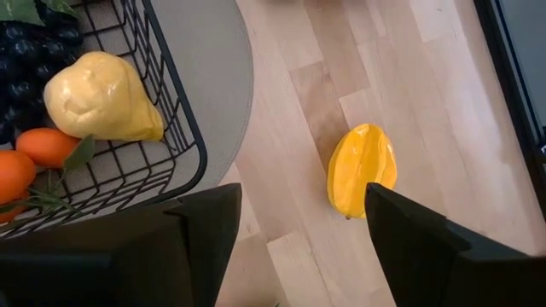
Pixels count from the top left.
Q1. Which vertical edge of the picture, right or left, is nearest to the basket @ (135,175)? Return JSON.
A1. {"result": "left"}

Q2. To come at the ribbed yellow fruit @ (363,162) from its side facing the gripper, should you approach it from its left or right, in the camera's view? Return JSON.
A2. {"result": "left"}

